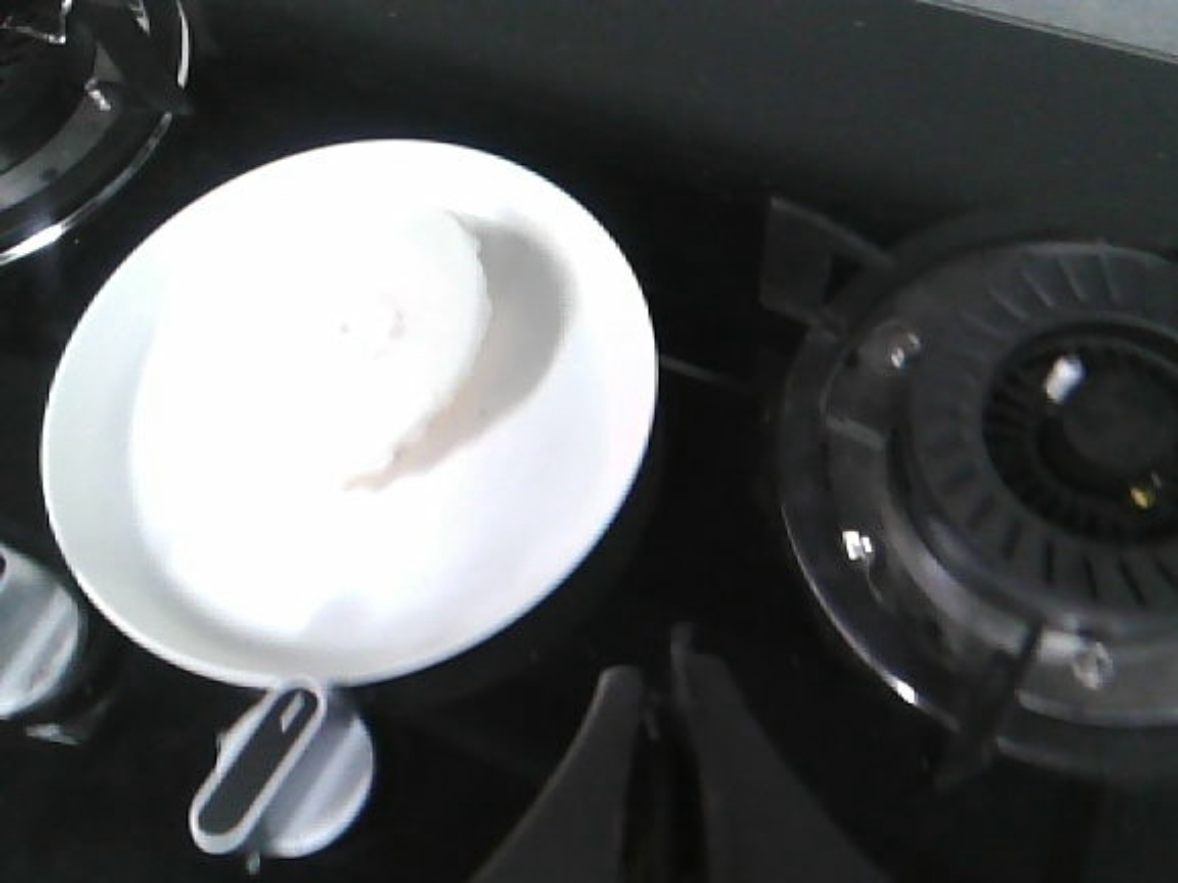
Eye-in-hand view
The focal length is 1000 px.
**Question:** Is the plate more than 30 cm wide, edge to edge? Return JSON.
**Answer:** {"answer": false}

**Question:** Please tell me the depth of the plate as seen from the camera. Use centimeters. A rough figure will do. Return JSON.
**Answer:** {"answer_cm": 30}

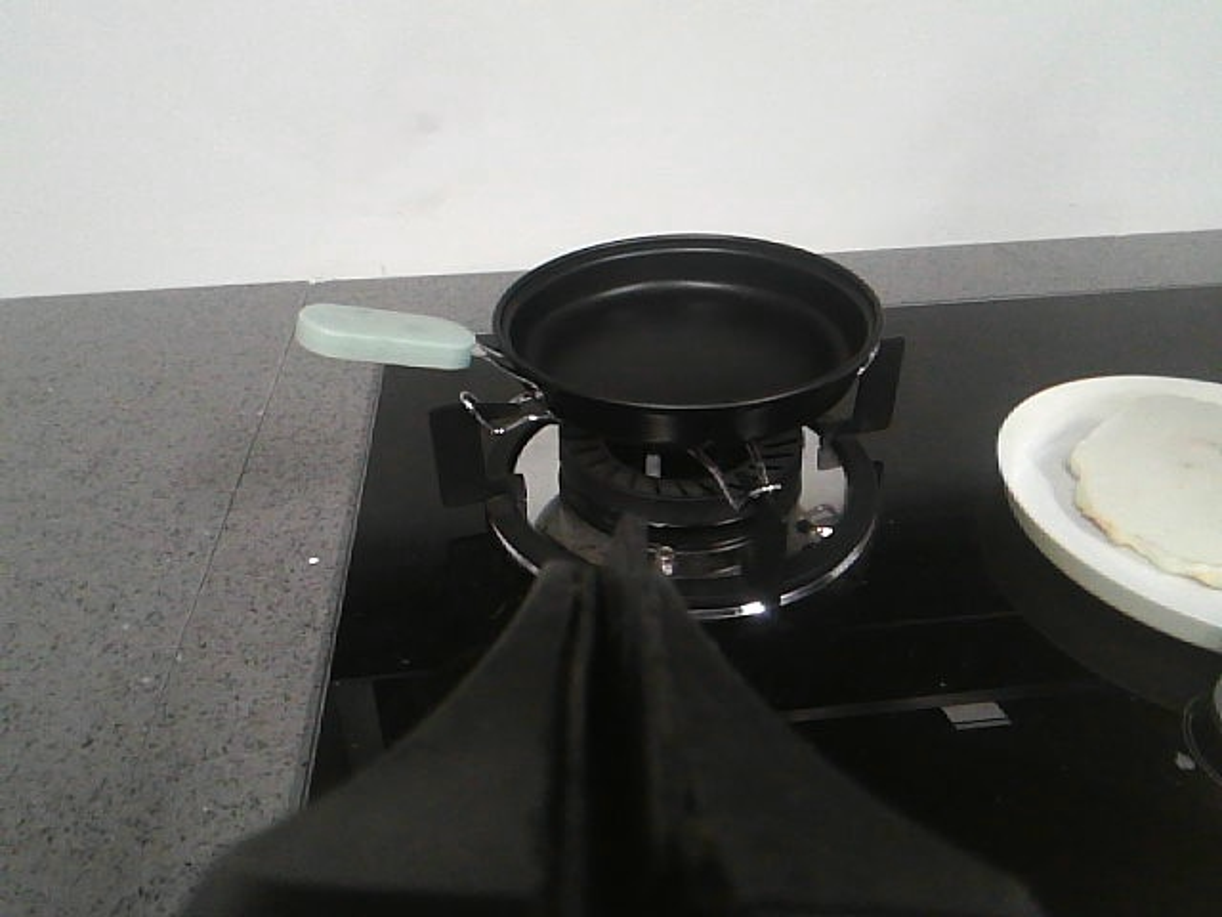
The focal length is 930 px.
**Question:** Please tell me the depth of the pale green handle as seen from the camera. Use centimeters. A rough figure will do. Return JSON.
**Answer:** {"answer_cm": 34}

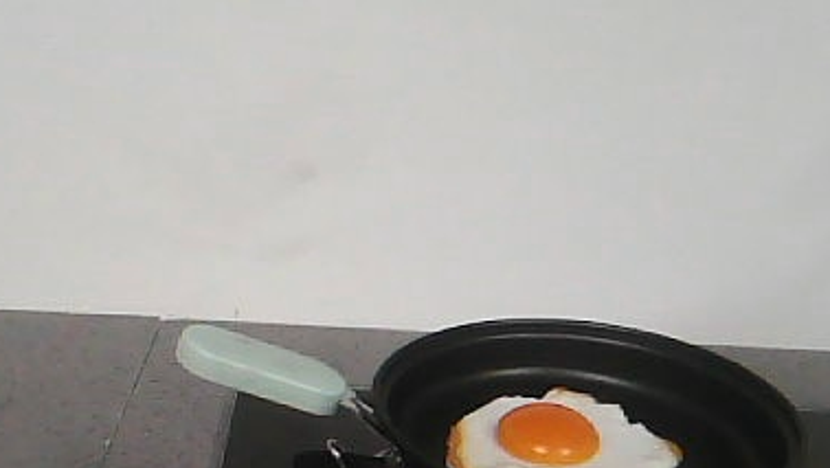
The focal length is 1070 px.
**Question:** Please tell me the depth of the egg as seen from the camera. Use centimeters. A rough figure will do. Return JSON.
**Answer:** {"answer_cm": 41}

